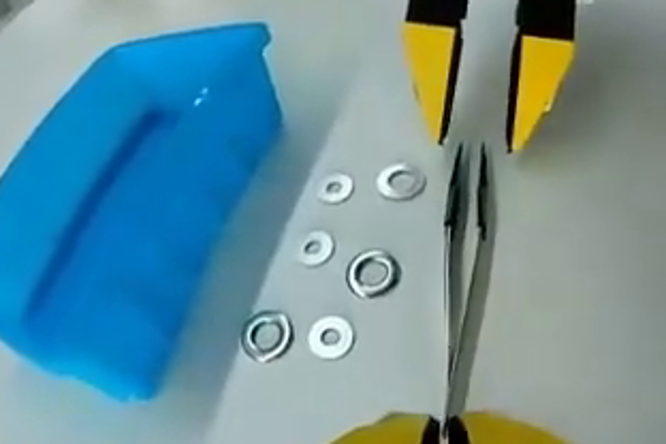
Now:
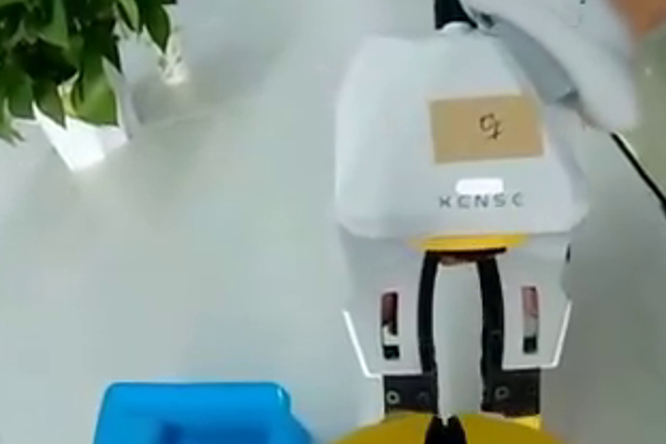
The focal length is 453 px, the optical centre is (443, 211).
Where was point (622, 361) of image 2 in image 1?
[651, 126]
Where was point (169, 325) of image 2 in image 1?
hidden
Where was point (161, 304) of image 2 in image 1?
hidden
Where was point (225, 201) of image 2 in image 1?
out of view
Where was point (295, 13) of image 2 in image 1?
out of view
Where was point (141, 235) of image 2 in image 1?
out of view
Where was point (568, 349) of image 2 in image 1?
[592, 99]
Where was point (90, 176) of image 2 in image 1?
out of view
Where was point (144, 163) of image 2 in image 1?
out of view
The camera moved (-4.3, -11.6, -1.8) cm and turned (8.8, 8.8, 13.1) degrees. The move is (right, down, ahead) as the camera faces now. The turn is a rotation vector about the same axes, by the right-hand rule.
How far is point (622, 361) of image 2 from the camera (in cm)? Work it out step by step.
In image 1: (651, 126)
Lens distortion: too large to triangulate
Depth by eye: about 24.0 cm
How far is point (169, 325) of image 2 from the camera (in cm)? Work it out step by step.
In image 1: hidden, so can't triangulate
Depth by eye: about 28.5 cm
